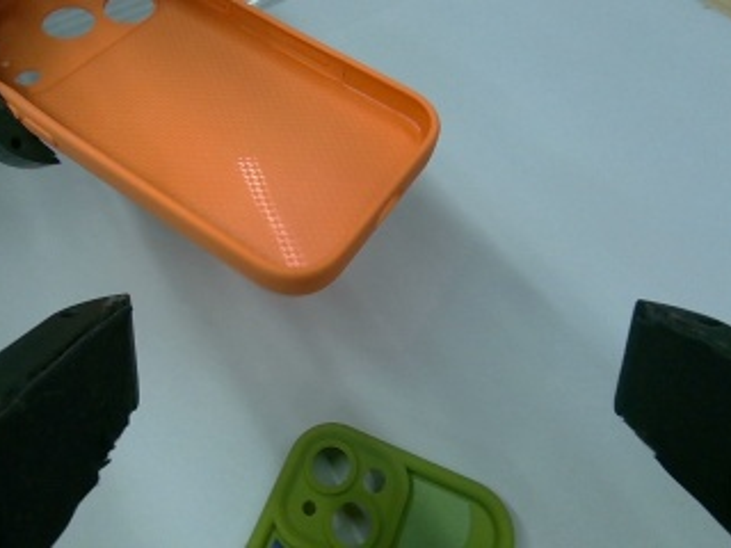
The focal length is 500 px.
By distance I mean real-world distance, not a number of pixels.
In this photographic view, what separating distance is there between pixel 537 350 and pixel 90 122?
177 millimetres

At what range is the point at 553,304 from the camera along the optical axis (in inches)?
8.11

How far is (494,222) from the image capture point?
0.740 feet

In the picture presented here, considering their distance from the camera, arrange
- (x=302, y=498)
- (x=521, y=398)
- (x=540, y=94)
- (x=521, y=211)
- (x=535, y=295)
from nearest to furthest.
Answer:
(x=302, y=498) < (x=521, y=398) < (x=535, y=295) < (x=521, y=211) < (x=540, y=94)

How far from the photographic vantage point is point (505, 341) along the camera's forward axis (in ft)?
0.65

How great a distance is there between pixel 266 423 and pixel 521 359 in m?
0.10

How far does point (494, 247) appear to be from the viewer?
0.22 meters

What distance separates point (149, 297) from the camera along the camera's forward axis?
0.20m

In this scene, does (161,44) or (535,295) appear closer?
(161,44)

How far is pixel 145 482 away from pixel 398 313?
0.11m

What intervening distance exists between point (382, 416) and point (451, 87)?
0.18m

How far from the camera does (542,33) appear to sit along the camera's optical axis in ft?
0.96

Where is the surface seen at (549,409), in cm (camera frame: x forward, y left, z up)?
(18.6, -6.6, -4.9)

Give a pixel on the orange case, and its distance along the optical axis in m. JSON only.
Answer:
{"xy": [234, 149], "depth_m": 0.148}

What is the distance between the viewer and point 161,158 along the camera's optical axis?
0.14 meters

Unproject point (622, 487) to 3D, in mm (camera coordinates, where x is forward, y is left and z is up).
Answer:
(173, -86, -72)

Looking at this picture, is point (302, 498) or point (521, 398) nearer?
point (302, 498)

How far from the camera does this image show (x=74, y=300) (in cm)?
20.2
